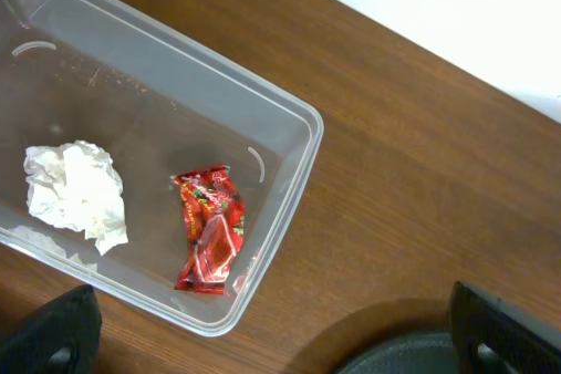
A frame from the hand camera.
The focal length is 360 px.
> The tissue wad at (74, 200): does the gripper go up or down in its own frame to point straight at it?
Down.
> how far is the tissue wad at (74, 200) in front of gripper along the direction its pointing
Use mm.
Approx. 184mm.
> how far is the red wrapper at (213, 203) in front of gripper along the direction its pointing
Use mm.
Approx. 207mm.
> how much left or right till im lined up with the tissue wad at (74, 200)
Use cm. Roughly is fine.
Left by 17cm.
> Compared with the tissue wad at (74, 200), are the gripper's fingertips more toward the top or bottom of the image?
Bottom.
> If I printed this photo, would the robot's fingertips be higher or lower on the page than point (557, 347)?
Higher.
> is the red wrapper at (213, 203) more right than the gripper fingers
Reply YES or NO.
NO.
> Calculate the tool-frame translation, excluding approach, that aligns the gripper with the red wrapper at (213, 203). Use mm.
Left by 57mm; down by 91mm.
